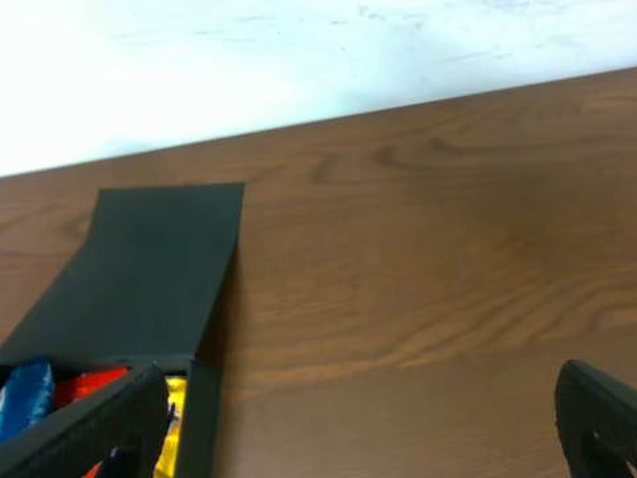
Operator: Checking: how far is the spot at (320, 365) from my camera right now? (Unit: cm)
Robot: It's 47.1 centimetres away.
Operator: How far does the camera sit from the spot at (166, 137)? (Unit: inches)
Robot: Maybe 25.2 inches.
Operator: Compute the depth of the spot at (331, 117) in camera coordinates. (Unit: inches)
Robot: The camera is 24.8 inches from the spot at (331, 117).
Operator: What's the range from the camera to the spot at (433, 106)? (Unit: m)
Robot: It's about 0.600 metres away.
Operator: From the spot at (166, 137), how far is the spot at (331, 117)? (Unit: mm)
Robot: Roughly 239 millimetres in a straight line.
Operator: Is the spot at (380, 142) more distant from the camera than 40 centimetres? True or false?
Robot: true
